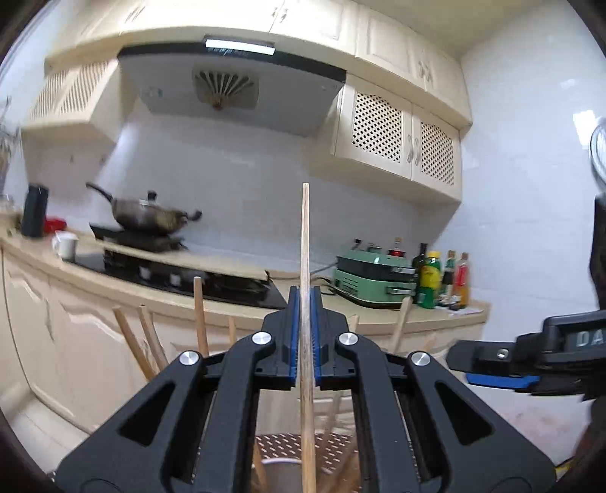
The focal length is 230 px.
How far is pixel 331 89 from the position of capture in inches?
28.03

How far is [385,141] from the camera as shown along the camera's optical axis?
907mm

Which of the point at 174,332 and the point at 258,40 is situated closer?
the point at 174,332

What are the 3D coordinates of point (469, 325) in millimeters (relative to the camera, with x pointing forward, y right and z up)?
(712, 660, -365)

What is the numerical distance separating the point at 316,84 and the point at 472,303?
1.136 meters

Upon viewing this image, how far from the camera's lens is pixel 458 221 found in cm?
103.3

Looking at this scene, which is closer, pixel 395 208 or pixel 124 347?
pixel 124 347

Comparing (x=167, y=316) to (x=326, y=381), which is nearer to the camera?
(x=326, y=381)

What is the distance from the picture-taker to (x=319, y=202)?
1.157 m

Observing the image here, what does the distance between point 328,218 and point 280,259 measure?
0.312 m

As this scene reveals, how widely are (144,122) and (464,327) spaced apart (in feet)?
5.814

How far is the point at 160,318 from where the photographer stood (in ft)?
1.498

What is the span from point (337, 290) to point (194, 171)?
2.774 feet

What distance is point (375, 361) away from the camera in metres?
0.065

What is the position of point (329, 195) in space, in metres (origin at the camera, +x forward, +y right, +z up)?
(1.170, 0.130, 0.198)

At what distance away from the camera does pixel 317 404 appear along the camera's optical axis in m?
0.546

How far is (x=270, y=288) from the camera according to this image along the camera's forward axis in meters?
0.820

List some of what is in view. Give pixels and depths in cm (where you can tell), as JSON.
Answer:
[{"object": "wok", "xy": [150, 214], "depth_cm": 62.8}, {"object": "cup", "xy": [282, 476]}]
